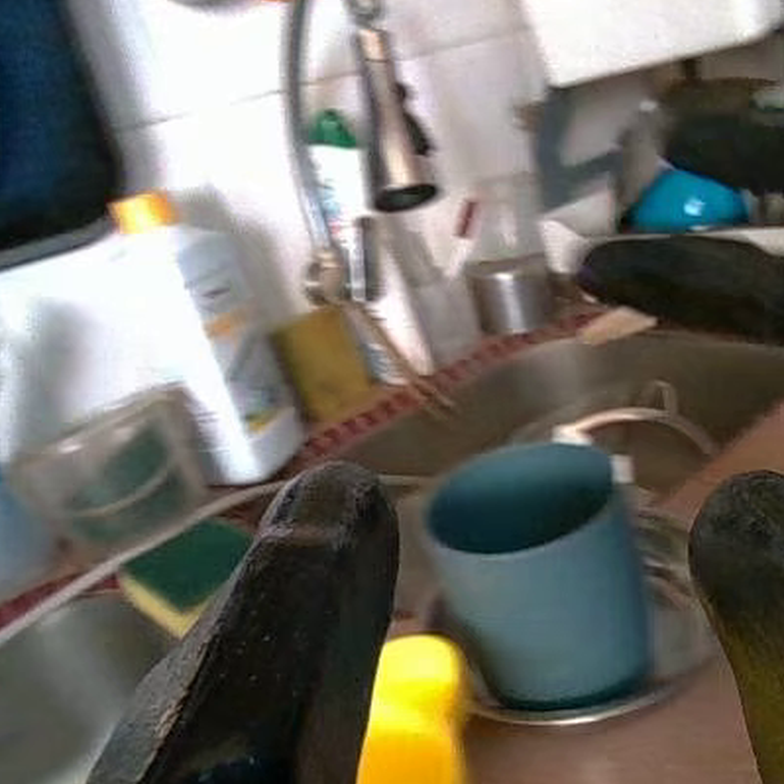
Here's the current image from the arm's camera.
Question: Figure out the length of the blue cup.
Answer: around 110 millimetres

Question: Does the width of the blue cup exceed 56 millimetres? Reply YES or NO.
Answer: YES

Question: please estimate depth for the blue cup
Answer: around 275 millimetres

